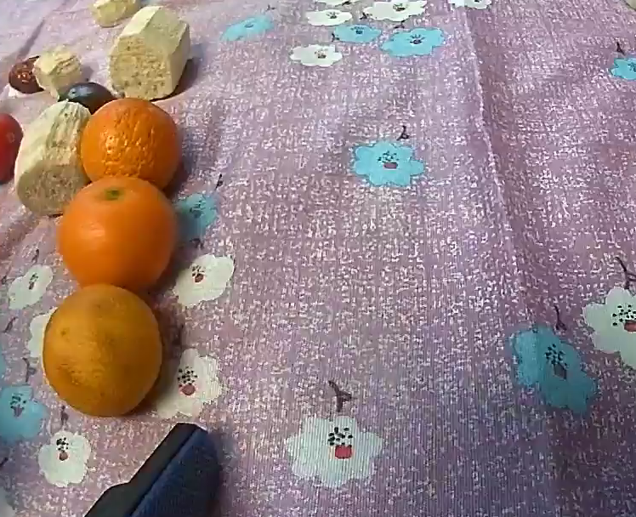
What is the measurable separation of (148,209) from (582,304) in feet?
0.385

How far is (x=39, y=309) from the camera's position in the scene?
15.1 centimetres

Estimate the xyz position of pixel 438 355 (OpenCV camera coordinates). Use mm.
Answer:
(28, 23, 119)

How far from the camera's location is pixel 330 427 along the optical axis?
0.373 feet

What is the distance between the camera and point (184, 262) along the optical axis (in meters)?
0.150

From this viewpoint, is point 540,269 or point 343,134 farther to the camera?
point 343,134

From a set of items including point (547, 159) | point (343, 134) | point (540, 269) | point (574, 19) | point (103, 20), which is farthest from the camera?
point (103, 20)

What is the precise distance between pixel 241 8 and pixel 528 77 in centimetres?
14.6

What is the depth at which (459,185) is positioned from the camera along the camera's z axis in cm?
14.9

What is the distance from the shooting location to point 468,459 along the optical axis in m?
0.102

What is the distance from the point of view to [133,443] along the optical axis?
120 millimetres

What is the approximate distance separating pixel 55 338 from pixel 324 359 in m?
0.066

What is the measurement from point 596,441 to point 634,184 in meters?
0.085

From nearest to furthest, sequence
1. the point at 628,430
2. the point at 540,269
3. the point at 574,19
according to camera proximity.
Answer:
the point at 628,430 → the point at 540,269 → the point at 574,19

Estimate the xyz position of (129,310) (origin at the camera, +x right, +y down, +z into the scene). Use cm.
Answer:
(-4.5, 1.2, 11.7)

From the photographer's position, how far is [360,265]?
139 millimetres

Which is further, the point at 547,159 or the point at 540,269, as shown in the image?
the point at 547,159

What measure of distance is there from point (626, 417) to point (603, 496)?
0.80 inches

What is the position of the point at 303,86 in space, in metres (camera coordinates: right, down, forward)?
(-0.007, -0.064, 0.190)

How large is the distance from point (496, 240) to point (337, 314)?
0.155 feet

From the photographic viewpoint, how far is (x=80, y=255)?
0.131 m

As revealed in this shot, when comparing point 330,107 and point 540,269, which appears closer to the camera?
point 540,269

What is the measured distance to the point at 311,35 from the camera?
0.213 metres
